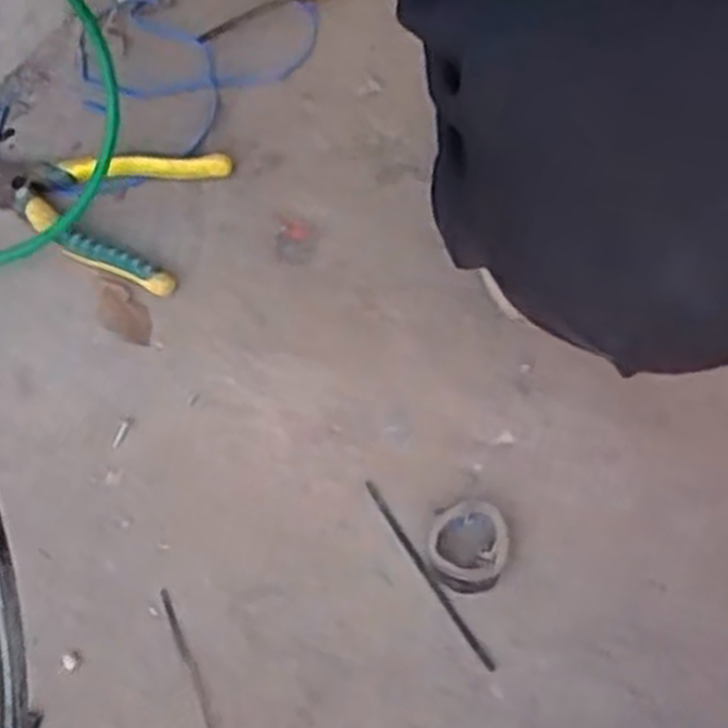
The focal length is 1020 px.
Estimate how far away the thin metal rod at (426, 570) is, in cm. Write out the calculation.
Opposite edges: (365, 481), (493, 671)
True size: about 11.2 cm
Size in pixels = sqrt((493 - 365)^2 + (671 - 481)^2) = 229 px
Depth = focal length * true size / size in pixels = 1020 * 11.2 / 229 = 49.9 cm
